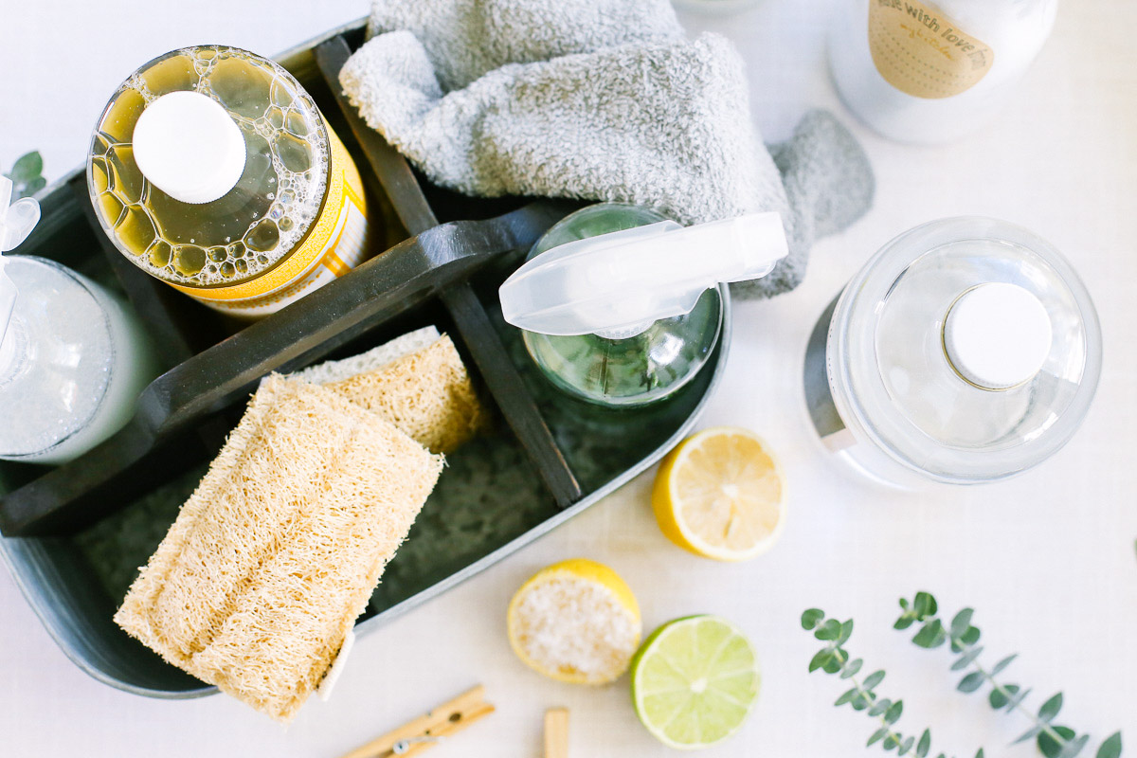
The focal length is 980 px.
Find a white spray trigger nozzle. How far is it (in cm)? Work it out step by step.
Position in the image: (637, 274)
Edge pixels: (502, 308), (785, 238)
Size in the image = √((785 - 502)² + (308 - 238)²) = 292 px
True size ≈ 10.0 cm
Distance = focal length · true size / size in the image = 980 · 10.0 / 292 = 33.6 cm
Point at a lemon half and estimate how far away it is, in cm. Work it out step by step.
Position in the image: (721, 495)
Edge pixels: (670, 452), (775, 540)
Size in the image = √((775 - 670)² + (540 - 452)²) = 137 px
True size ≈ 6.5 cm
Distance = focal length · true size / size in the image = 980 · 6.5 / 137 = 46.5 cm
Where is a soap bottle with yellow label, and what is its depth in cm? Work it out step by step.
Position in the image: (226, 182)
Edge pixels: (115, 93), (342, 273)
Size in the image = √((342 - 115)² + (273 - 93)²) = 290 px
True size ≈ 10.5 cm
Distance = focal length · true size / size in the image = 980 · 10.5 / 290 = 35.5 cm
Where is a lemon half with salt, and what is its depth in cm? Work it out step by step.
Position in the image: (575, 622)
Edge pixels: (510, 604), (639, 640)
Size in the image = √((639 - 510)² + (640 - 604)²) = 134 px
True size ≈ 6.4 cm
Distance = focal length · true size / size in the image = 980 · 6.4 / 134 = 46.8 cm
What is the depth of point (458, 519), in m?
0.47
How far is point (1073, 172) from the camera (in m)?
0.50
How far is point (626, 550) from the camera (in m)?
0.49
